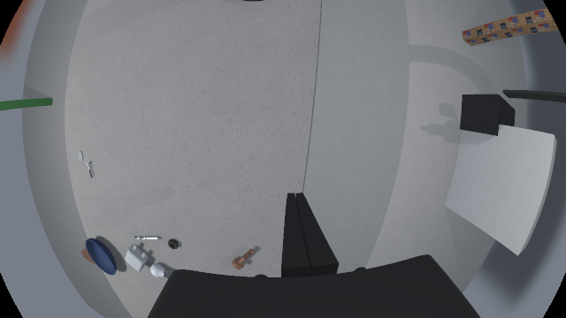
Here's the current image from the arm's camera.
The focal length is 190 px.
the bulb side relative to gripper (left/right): Left.
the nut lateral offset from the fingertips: 186 mm left.
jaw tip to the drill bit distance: 291 mm.
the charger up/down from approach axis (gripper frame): 174 mm down.
